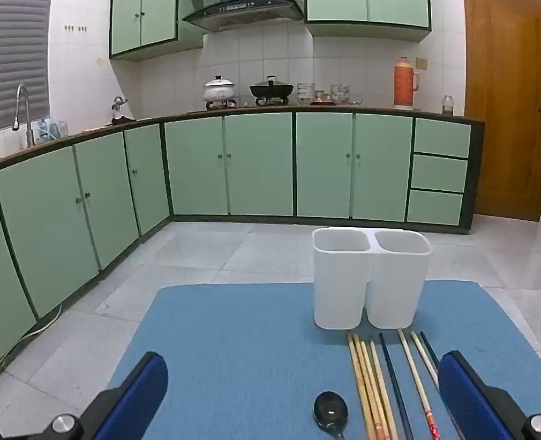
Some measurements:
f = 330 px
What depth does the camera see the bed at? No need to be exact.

Bed not found

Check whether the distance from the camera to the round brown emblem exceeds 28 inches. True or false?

Round brown emblem not found

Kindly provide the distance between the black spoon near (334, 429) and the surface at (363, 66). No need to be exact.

~98 inches

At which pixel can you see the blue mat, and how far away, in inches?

(222, 370), 14 inches

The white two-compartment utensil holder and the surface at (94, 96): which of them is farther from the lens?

The surface at (94, 96)

